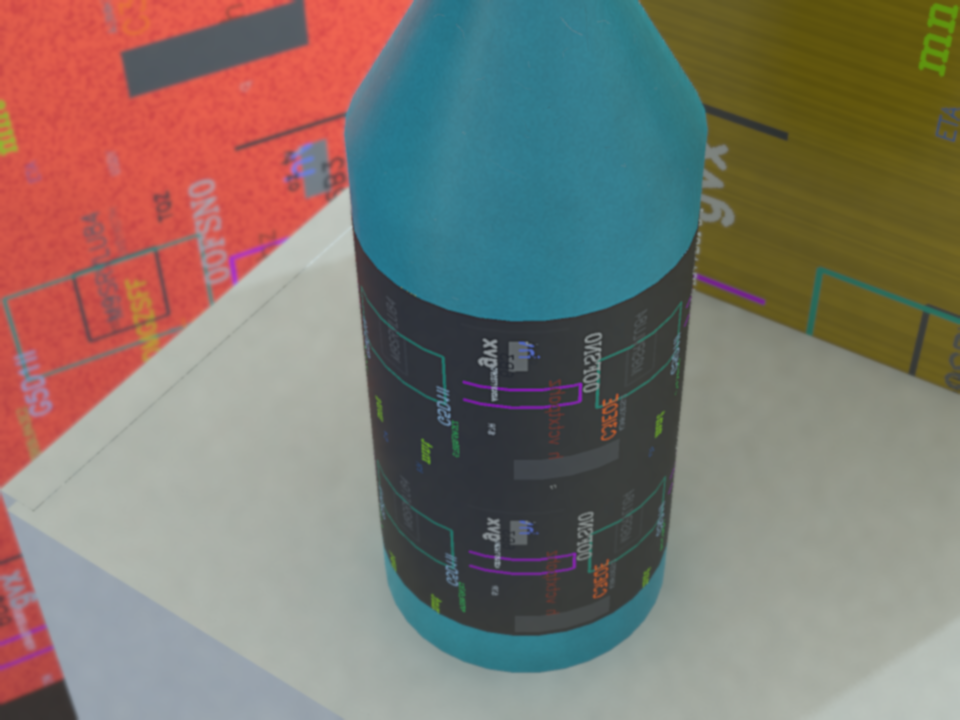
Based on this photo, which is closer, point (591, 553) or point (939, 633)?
point (591, 553)

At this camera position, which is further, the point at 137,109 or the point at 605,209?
the point at 137,109

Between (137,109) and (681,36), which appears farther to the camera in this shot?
(137,109)

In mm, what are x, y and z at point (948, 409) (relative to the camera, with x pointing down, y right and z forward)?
(13, 124, 450)

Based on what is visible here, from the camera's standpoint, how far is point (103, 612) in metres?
0.44

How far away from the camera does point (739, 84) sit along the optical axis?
0.43 meters

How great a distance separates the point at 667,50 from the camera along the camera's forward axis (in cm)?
31.4

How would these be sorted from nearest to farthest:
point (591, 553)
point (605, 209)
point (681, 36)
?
point (605, 209)
point (591, 553)
point (681, 36)

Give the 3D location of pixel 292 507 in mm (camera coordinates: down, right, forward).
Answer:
(37, -47, 431)

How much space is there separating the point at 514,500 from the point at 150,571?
0.11 metres

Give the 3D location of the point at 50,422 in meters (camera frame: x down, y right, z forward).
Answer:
(0.040, -0.274, 1.084)

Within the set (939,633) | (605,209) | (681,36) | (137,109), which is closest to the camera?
(605,209)

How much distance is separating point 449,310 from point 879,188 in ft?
0.51

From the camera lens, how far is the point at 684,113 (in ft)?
1.02

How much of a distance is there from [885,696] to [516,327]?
0.14 m

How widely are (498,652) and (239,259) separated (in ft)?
2.32

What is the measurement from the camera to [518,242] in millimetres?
299

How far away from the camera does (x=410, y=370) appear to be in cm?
33.5

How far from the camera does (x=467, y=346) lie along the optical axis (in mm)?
320

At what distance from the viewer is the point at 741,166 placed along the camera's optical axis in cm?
44.4

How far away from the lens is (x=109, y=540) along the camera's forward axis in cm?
42.5

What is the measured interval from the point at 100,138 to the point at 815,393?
0.60m
